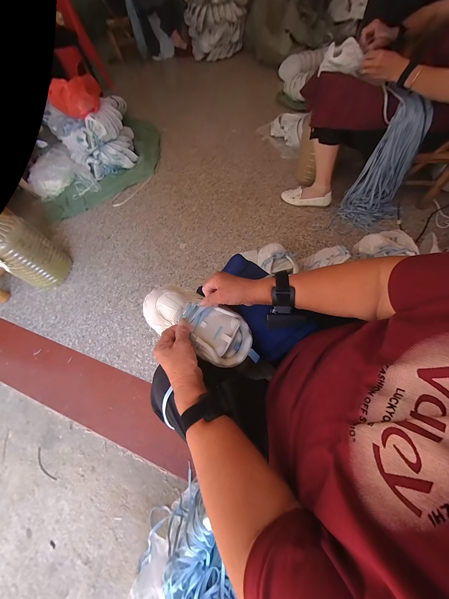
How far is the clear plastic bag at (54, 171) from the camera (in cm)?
133.0
